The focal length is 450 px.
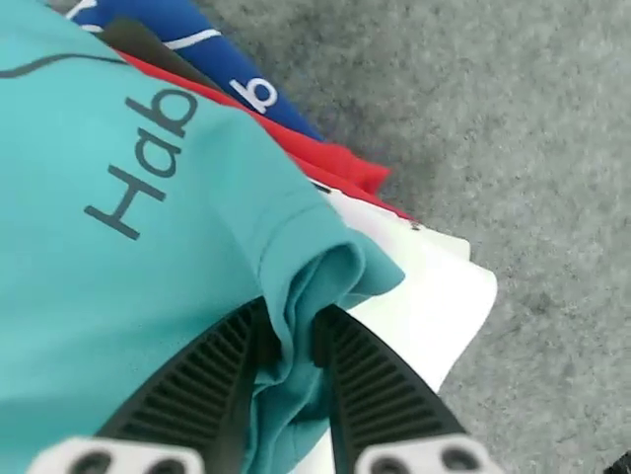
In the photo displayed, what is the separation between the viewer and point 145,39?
18.2cm

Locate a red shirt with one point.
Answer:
(340, 163)

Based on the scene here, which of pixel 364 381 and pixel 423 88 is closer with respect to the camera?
pixel 364 381

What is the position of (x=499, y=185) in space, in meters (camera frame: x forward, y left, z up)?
(0.236, -0.099, 0.025)

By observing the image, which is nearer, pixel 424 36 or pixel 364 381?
pixel 364 381

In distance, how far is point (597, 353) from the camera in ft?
0.808

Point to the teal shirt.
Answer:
[149,257]

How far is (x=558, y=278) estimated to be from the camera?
24.2 cm

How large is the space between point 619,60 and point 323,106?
0.168 metres

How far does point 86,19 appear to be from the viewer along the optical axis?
187 mm

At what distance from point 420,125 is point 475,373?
0.134 metres

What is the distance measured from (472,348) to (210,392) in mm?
181

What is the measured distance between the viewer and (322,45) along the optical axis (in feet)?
0.707

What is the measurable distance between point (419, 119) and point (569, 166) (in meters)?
0.087

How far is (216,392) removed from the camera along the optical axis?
0.095 meters

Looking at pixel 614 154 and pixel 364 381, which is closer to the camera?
pixel 364 381

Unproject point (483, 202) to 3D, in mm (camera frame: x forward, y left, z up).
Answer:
(235, -90, 16)

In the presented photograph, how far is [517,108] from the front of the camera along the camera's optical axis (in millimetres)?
235

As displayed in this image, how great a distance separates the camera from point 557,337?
0.243 meters
